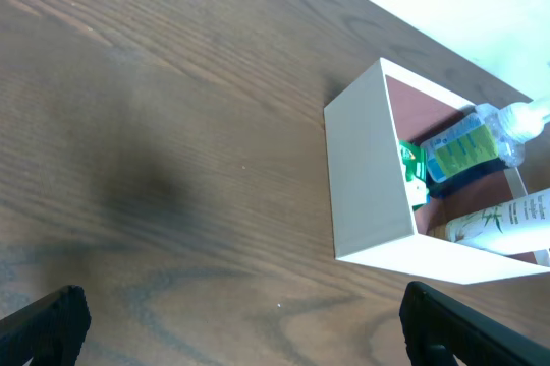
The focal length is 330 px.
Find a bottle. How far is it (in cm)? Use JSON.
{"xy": [475, 148], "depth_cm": 35.8}
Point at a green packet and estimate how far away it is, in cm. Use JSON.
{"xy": [414, 154], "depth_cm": 38.5}
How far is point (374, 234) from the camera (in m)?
0.28
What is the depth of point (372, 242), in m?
0.28
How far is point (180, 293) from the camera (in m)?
0.25
